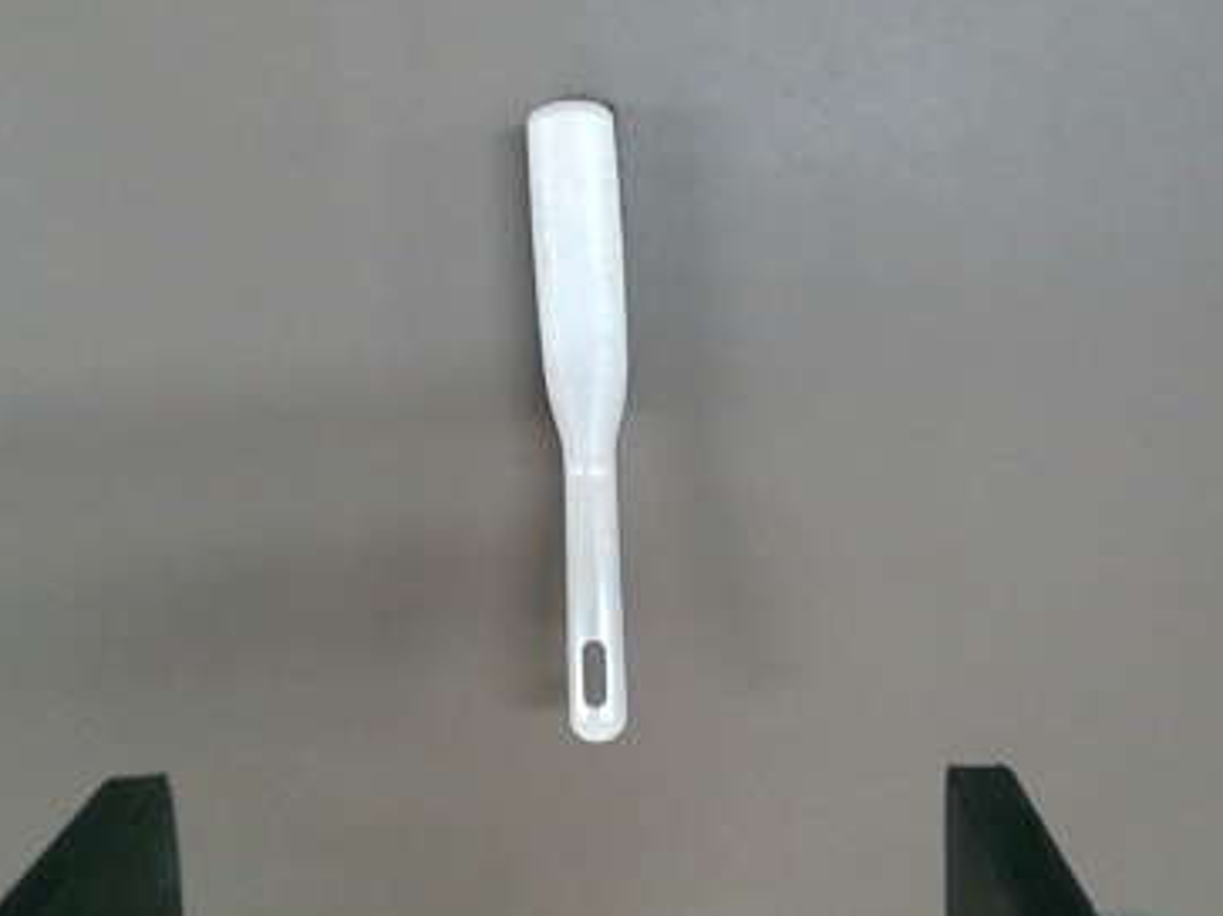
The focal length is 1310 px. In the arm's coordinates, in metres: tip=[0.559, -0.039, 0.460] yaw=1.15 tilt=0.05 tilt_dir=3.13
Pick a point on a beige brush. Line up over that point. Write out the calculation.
Beige brush: pixel (584, 348)
Going straight down, the gripper lands at: (635, 374)
Offset right in the picture ~ -0.021 m
Offset up in the picture ~ 0.017 m
Picture right, in the arm's axes = (cos(yaw), sin(yaw)) = (cos(1.15), sin(1.15)) = (0.408, 0.913)
Picture up, in the arm's axes = (-sin(yaw), cos(yaw)) = (-0.913, 0.408)
Move = offset right * picture right + offset up * picture up = -0.021 * (0.408, 0.913) + 0.017 * (-0.913, 0.408) = (-0.024, -0.012) m
Goal = tip + move = (0.559, -0.039) + (-0.024, -0.012) = (0.535, -0.051) m
Length of the move = sqrt((-0.024)**2 + (-0.012)**2) = 0.027 m
Already lined up (within 0.02 m)? 0.027 >= 0.02, so no
